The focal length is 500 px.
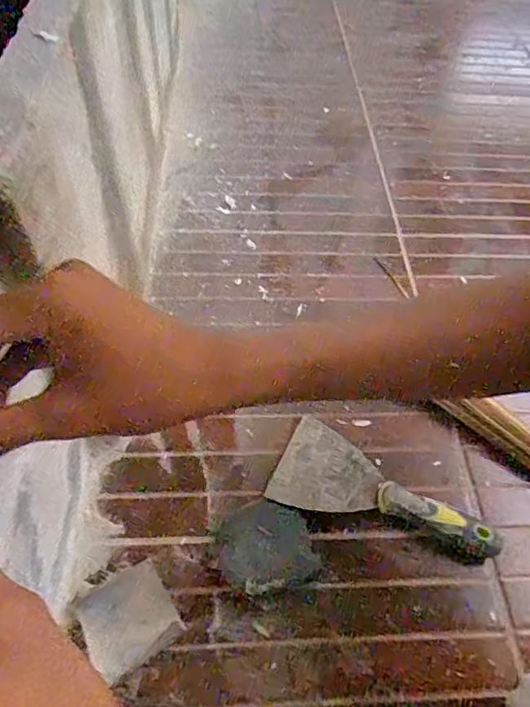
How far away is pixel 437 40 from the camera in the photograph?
1.028 m

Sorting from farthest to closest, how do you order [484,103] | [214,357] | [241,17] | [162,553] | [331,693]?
[241,17], [484,103], [214,357], [162,553], [331,693]

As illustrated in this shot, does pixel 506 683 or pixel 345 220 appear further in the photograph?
pixel 345 220

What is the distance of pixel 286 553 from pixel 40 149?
1.150 ft

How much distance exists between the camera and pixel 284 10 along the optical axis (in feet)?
3.764

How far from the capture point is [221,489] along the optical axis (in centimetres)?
45.8

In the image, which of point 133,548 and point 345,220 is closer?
point 133,548

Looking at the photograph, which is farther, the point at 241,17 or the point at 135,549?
the point at 241,17

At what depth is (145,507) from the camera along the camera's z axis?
1.483 feet

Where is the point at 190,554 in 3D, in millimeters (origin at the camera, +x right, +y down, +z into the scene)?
(-62, 168, 426)

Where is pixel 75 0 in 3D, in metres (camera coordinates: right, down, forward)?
(-0.144, -0.269, 0.379)

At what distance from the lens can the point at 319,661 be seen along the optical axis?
38.7cm

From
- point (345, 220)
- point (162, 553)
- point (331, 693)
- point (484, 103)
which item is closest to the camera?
point (331, 693)

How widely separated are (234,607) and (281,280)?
358 mm

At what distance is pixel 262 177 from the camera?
2.413 ft

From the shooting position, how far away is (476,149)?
801mm

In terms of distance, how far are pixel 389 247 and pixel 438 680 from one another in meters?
0.477

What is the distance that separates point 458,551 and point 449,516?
2.9 cm

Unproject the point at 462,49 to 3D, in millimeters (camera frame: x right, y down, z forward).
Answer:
(406, -627, 1004)

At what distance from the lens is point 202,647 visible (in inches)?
15.21

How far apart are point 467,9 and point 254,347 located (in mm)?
797

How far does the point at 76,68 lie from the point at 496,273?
52.4cm

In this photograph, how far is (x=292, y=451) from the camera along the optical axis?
0.473 m
